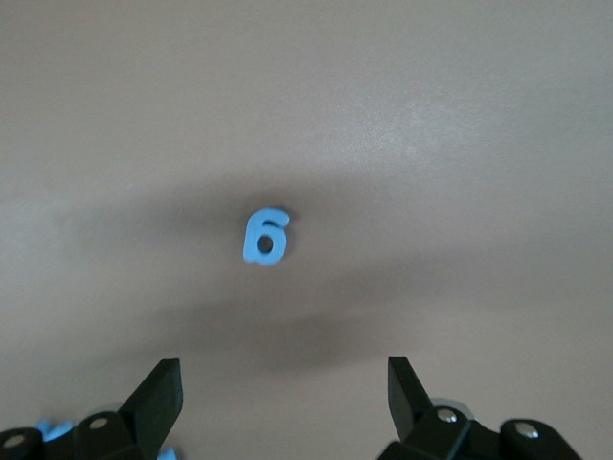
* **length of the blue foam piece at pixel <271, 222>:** 3.2 centimeters
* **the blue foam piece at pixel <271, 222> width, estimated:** 2.3 centimeters
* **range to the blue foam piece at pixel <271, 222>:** 21.3 centimeters
